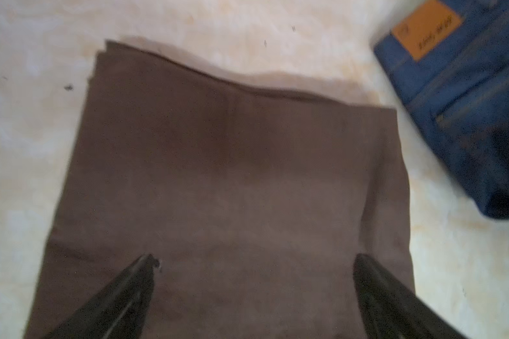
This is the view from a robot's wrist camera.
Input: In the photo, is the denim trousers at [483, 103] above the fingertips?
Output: yes
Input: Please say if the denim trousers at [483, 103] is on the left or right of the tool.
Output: right
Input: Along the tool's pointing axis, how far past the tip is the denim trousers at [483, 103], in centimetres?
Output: roughly 19.7 cm
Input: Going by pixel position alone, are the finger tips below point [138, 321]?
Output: no
